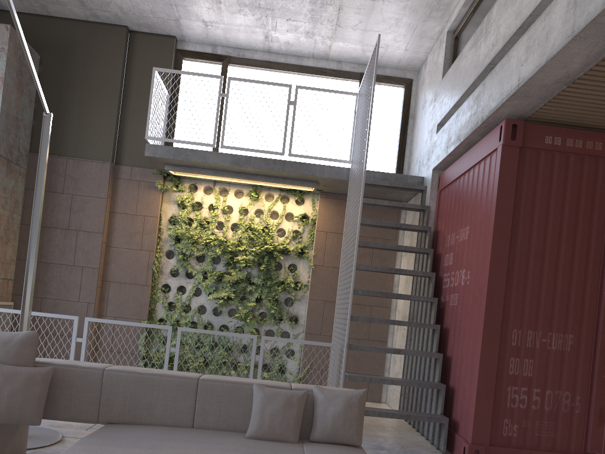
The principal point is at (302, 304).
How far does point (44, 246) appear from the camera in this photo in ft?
24.1

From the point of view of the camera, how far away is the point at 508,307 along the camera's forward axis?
4.61 metres

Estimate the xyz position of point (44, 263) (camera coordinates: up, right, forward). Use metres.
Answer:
(0.59, -3.66, 7.34)

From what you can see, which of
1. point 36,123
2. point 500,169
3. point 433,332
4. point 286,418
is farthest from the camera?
point 36,123

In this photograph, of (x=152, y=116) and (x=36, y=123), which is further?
(x=36, y=123)

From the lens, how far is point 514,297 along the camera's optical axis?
15.1 ft

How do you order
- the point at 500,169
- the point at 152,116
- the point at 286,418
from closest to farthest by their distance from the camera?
1. the point at 286,418
2. the point at 500,169
3. the point at 152,116

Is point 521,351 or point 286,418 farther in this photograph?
point 521,351

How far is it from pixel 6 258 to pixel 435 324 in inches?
226

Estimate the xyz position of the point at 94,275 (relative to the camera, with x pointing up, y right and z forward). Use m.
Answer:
(0.43, -2.95, 7.37)

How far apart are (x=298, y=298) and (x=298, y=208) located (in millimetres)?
1354

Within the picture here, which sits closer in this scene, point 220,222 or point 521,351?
point 521,351

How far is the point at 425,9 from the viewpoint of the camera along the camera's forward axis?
630 cm

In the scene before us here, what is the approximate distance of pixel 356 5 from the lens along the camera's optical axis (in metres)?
6.36

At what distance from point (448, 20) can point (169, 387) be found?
5795 millimetres

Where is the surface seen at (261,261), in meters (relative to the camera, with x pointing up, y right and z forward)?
(0.64, -0.60, 7.61)

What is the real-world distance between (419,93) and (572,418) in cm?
518

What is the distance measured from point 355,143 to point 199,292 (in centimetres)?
320

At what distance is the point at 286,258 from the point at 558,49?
4.77 metres

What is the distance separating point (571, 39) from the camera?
11.0ft

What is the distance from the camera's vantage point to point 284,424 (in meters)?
3.27

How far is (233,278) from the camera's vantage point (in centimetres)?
758

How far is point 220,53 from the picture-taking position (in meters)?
7.73
